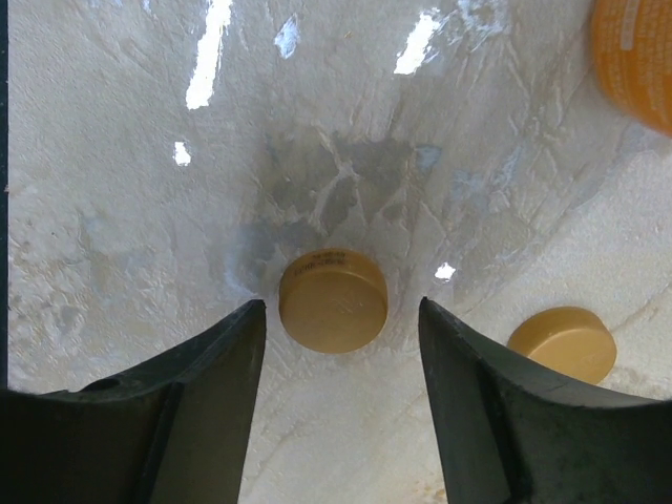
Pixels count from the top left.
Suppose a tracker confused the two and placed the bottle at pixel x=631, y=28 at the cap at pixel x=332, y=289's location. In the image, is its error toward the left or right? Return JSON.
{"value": "left"}
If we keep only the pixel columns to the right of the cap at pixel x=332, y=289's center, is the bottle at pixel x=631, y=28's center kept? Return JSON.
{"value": "yes"}
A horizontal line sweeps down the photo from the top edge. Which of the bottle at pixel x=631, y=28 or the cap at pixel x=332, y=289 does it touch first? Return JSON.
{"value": "the bottle"}
